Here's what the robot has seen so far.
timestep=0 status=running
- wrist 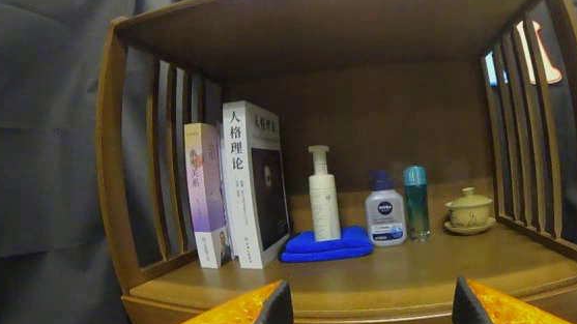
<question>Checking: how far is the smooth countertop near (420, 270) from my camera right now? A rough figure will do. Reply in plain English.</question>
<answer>It's 37 centimeters away.</answer>
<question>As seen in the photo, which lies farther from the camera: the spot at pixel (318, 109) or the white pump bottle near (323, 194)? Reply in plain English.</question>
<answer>It would be the spot at pixel (318, 109).</answer>
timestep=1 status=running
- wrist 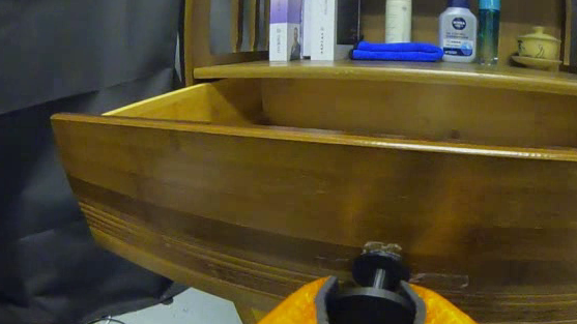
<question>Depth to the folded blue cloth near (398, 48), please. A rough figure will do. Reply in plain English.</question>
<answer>Its depth is about 45 centimeters.</answer>
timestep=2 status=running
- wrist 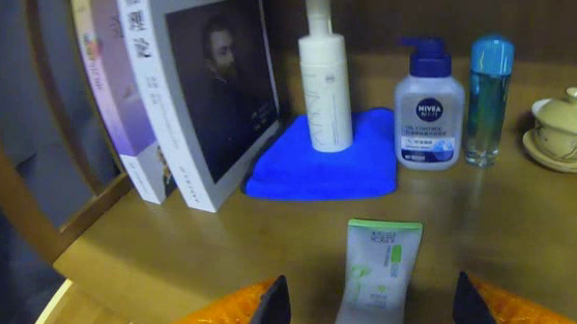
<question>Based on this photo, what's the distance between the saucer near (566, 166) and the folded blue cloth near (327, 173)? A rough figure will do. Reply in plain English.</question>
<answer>22 centimeters or so.</answer>
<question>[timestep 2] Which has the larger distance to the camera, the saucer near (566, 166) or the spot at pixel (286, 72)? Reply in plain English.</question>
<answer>Probably the spot at pixel (286, 72).</answer>
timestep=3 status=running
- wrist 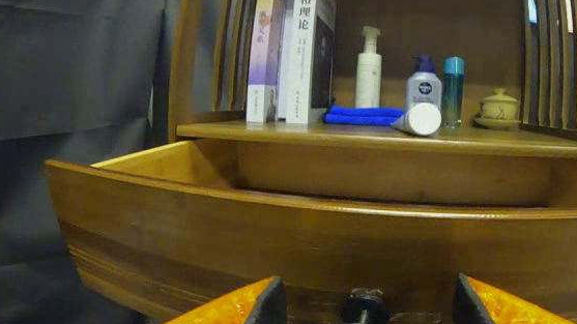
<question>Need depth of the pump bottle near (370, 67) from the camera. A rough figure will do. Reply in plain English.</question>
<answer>Estimated at 55 centimeters.</answer>
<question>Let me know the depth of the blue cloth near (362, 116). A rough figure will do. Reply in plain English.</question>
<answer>Its depth is about 51 centimeters.</answer>
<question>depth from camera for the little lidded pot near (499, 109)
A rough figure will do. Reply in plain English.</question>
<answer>Roughly 49 centimeters from the viewpoint.</answer>
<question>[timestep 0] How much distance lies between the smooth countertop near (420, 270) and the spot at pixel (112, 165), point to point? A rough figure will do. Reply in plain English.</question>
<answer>Around 40 centimeters.</answer>
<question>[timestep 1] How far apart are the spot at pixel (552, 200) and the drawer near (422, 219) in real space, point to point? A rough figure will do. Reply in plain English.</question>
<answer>Best guess: 6 centimeters.</answer>
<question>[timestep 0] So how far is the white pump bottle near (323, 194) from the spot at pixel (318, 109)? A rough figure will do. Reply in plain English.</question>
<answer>Around 21 centimeters.</answer>
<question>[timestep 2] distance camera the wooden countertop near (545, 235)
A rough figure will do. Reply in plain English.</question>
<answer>19 centimeters from the camera.</answer>
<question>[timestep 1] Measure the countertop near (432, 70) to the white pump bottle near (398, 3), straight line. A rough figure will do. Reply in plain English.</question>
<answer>About 27 centimeters, straight-line.</answer>
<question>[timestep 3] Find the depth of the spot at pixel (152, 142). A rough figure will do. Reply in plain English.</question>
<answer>92 centimeters, roughly.</answer>
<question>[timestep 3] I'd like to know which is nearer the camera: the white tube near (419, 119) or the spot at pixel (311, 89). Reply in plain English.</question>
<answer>The white tube near (419, 119) is the nearer one.</answer>
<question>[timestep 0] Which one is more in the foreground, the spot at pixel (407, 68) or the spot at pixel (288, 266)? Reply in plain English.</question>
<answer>That's the spot at pixel (288, 266).</answer>
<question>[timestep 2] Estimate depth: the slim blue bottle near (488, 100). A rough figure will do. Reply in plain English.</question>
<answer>Estimated at 24 centimeters.</answer>
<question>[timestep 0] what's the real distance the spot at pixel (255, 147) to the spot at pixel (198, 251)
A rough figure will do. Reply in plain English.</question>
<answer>Best guess: 19 centimeters.</answer>
